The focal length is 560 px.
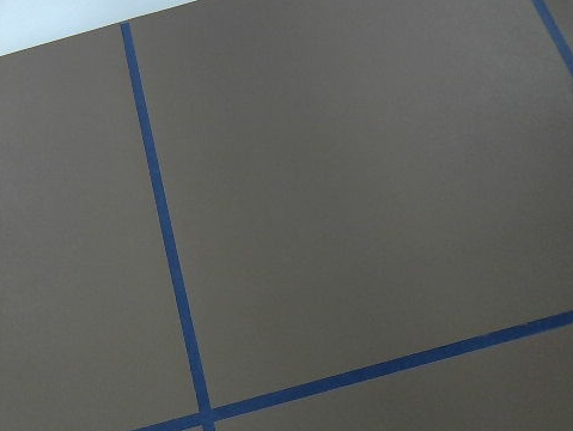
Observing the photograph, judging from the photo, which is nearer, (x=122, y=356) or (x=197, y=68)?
(x=122, y=356)

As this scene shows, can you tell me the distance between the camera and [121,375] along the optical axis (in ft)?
1.524

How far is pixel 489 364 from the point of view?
0.456m

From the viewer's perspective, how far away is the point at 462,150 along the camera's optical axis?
0.513 m

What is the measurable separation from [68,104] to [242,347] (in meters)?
0.298

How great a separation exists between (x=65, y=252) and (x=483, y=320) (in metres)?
0.369

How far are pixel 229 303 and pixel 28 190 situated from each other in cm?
22.5

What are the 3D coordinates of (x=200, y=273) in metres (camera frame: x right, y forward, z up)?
(-0.076, 0.489, -0.051)

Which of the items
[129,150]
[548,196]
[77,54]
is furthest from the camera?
[77,54]

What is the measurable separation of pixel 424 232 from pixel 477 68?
172 mm

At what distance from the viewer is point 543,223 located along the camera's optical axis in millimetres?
489

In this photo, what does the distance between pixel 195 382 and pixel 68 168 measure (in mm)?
238

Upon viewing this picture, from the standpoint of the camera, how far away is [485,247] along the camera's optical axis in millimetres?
485

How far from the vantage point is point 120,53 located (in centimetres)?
56.3

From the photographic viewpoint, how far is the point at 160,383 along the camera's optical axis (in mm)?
461

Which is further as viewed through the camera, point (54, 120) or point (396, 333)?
point (54, 120)

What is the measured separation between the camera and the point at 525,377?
1.481ft

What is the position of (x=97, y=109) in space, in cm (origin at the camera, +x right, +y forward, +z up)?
(-18.8, 54.4, 10.6)

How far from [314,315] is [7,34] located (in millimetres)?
536

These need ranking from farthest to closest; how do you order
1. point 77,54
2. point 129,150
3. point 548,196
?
point 77,54 > point 129,150 > point 548,196

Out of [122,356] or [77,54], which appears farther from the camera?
[77,54]

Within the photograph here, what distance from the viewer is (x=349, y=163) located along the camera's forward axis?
1.687ft

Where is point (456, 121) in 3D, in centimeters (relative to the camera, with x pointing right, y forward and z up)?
(15.6, 52.2, 8.6)
